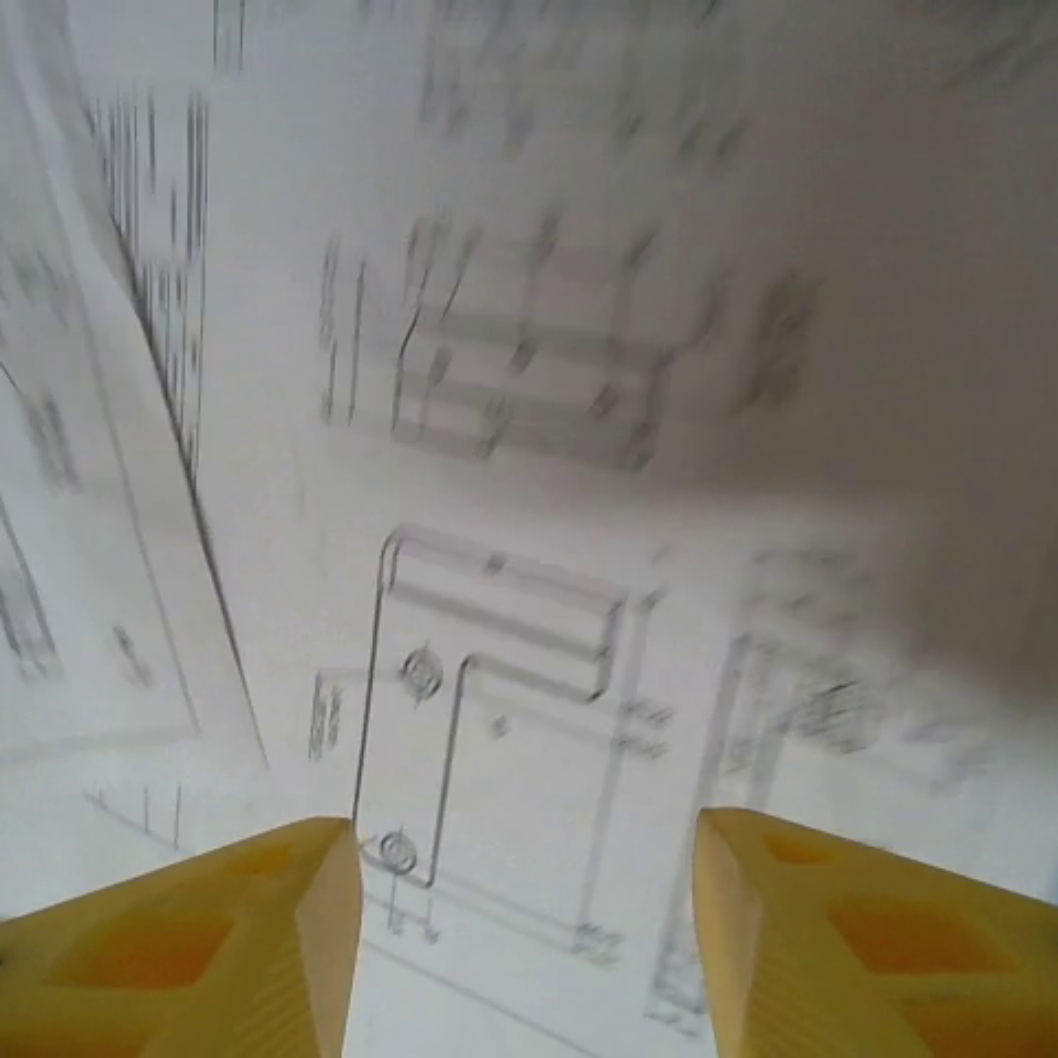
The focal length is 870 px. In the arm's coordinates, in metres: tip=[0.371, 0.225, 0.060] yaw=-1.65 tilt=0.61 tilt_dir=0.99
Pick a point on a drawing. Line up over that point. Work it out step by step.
Drawing: at (629, 71)
Spot straight below the gripper: (671, 724)
Offset right in the image: about -0.004 m
Offset up in the image: about 0.090 m
Image right, in the arm's axes = (cos(yaw), sin(yaw)) = (cos(-1.65), sin(-1.65)) = (-0.079, -0.997)
Image up, in the arm's axes = (-sin(yaw), cos(yaw)) = (0.997, -0.079)
Move = offset right * image right + offset up * image up = -0.004 * (-0.079, -0.997) + 0.090 * (0.997, -0.079) = (0.090, -0.003) m
New position = tip + move = (0.371, 0.225) + (0.090, -0.003) = (0.461, 0.222) m
Distance to move = sqrt(0.090^2 + (-0.003)^2) = 0.090 m
Lined up already (within 0.02 m)? 0.090 >= 0.02, so no
